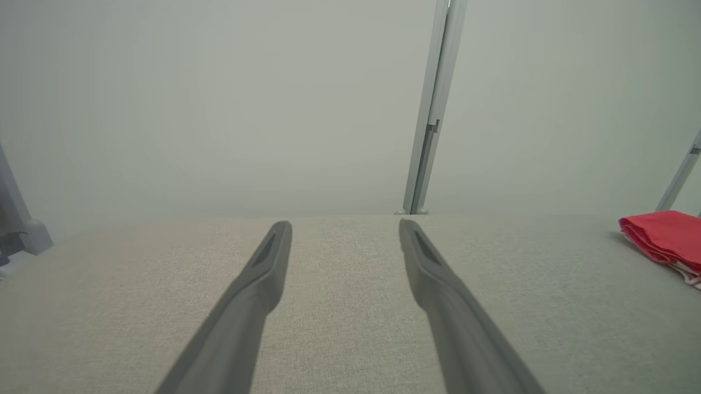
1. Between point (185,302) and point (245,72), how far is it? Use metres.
0.479
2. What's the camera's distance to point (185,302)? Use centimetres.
27.1
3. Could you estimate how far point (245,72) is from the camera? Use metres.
0.568
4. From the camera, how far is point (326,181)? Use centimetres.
71.5
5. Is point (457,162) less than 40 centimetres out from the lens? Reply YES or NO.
NO
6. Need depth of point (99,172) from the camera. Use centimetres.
59.2
